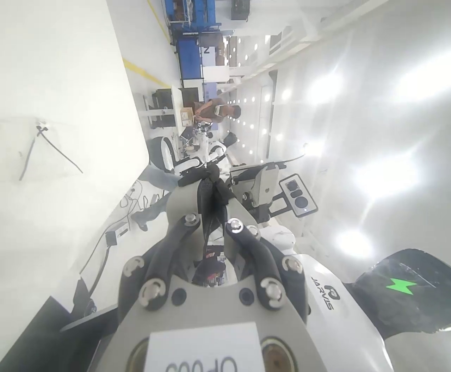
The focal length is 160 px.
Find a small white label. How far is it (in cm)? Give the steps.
Pixel: (230, 348)
Edge pixels: (148, 347), (260, 347)
Apparent size = 260 - 148 = 112 px
Actual size ~ 3.4 cm
Distance from the camera = focal length * actual size / apparent size = 160 * 3.4 / 112 = 4.9 cm
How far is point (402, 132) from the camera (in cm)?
282.4
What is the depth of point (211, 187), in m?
0.13
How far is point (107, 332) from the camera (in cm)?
58.4
